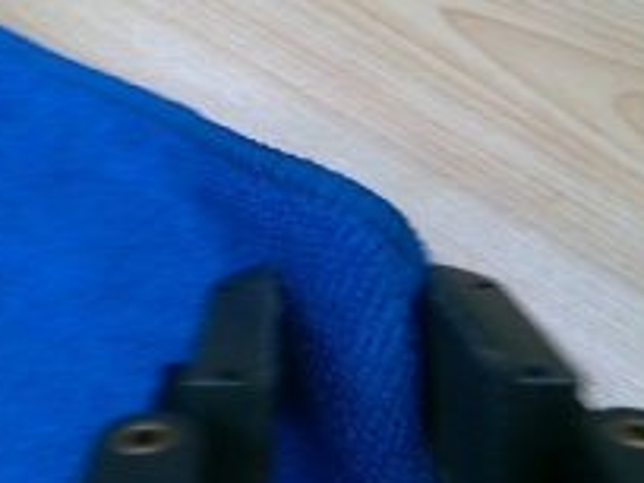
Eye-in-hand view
> Which is nearer to the camera, would you say: the spot at (x=298, y=4) or the spot at (x=7, y=301)?
The spot at (x=7, y=301)
> What's the distance between the spot at (x=165, y=481) and the spot at (x=7, y=301) in mm? No need to be exact.
51 mm
> Which is further into the scene, the spot at (x=165, y=481) or the spot at (x=83, y=181)?
The spot at (x=83, y=181)
> Estimate depth: the spot at (x=222, y=194). (Unit: mm) No need to be exact.
110 mm
> For this image, determine the depth of the spot at (x=1, y=83). (Unit: mm) No need to be exact.
126 mm
